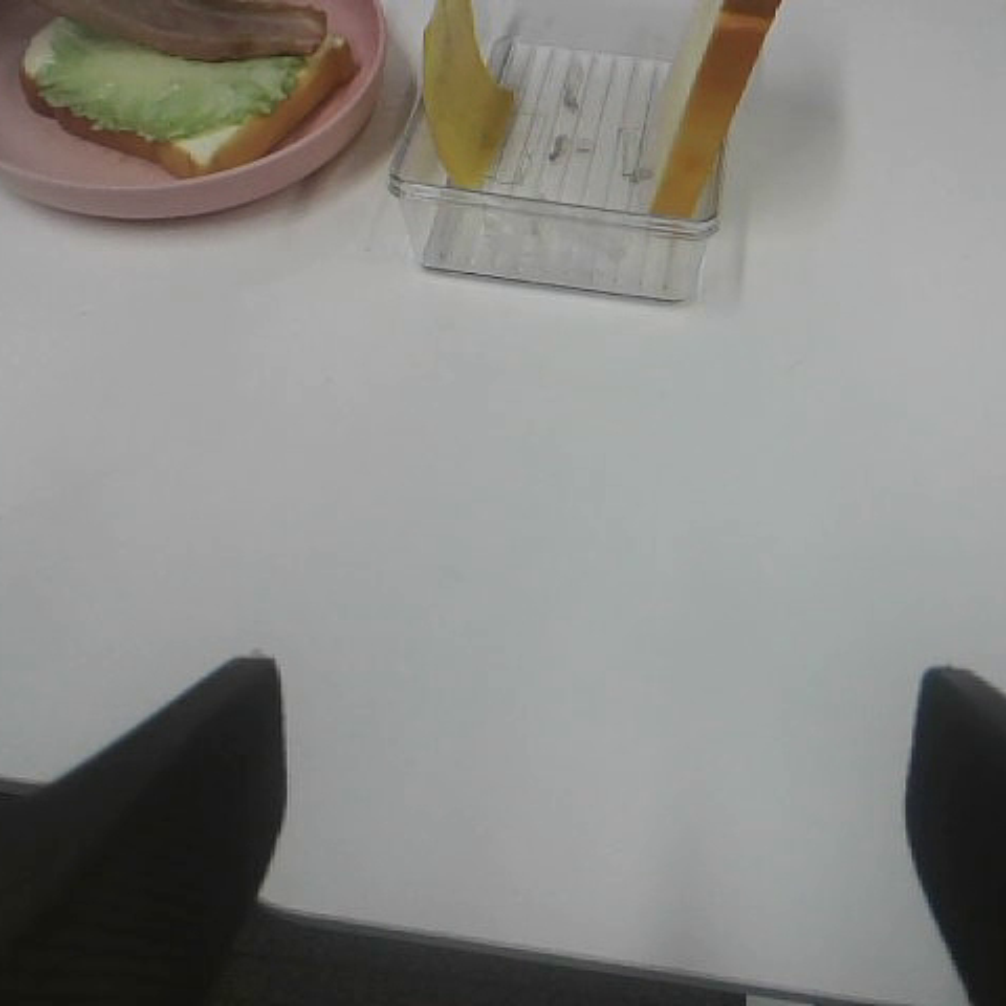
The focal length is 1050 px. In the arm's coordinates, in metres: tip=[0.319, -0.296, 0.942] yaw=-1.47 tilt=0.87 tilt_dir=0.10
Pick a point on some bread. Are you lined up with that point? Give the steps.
Bread: pixel (221, 147)
Where the gripper would land if lowered vertically: (589, 927)
Offset right in the picture ≈ -0.158 m
Offset up in the picture ≈ 0.309 m
Picture right, in the arm's axes = (cos(yaw), sin(yaw)) = (cos(-1.47), sin(-1.47)) = (0.101, -0.995)
Picture up, in the arm's axes = (-sin(yaw), cos(yaw)) = (0.995, 0.101)
Move = offset right * picture right + offset up * picture up = -0.158 * (0.101, -0.995) + 0.309 * (0.995, 0.101) = (0.291, 0.188) m
Target = tip + move = (0.319, -0.296) + (0.291, 0.188) = (0.610, -0.108) m
Distance to move = sqrt(0.291^2 + 0.188^2) = 0.346 m
Lined up (within 0.02 m)? 0.346 >= 0.02, so no
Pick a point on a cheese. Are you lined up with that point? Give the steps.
Cheese: pixel (468, 110)
Where the gripper would land if lowered vertically: (589, 927)
Offset right in the picture ≈ -0.054 m
Offset up in the picture ≈ 0.337 m
Picture right, in the arm's axes = (cos(yaw), sin(yaw)) = (cos(-1.47), sin(-1.47)) = (0.101, -0.995)
Picture up, in the arm's axes = (-sin(yaw), cos(yaw)) = (0.995, 0.101)
Move = offset right * picture right + offset up * picture up = -0.054 * (0.101, -0.995) + 0.337 * (0.995, 0.101) = (0.330, 0.088) m
Target = tip + move = (0.319, -0.296) + (0.330, 0.088) = (0.649, -0.208) m
Distance to move = sqrt(0.330^2 + 0.088^2) = 0.342 m
Lined up (within 0.02 m)? 0.342 >= 0.02, so no
